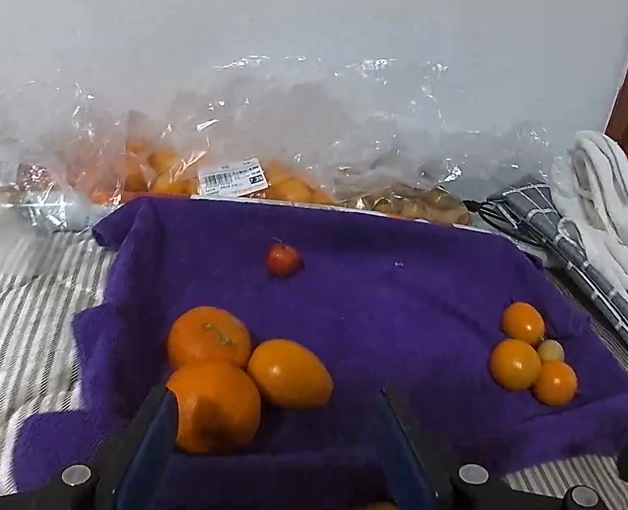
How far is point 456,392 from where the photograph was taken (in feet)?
0.73

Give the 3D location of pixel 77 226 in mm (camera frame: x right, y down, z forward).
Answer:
(-176, -25, 265)

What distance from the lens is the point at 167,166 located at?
0.33 meters

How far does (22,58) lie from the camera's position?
0.30m

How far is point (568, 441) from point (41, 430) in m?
0.27

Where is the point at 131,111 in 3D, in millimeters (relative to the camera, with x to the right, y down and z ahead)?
(-181, -150, 362)

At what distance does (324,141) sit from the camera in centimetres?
38.1

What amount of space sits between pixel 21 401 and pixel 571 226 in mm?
495

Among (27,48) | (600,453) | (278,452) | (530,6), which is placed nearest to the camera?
(278,452)

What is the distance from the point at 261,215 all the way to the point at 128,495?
24.1cm

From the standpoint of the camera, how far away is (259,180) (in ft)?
1.16

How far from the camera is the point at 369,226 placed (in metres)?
0.32

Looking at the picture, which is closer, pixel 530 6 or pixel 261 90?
pixel 261 90

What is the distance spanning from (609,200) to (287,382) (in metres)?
0.42

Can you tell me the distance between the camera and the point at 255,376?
6.95 inches

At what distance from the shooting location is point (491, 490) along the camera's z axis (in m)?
0.07

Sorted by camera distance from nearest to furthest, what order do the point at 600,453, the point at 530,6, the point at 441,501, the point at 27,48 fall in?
the point at 441,501 → the point at 600,453 → the point at 27,48 → the point at 530,6

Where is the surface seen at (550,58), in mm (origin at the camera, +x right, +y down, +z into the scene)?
(343, -287, 460)

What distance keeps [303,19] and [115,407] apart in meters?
0.39

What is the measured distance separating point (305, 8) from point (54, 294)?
1.152ft

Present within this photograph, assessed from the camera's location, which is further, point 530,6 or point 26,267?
point 530,6

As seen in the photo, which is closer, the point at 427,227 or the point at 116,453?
the point at 116,453

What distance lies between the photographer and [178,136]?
0.33 m
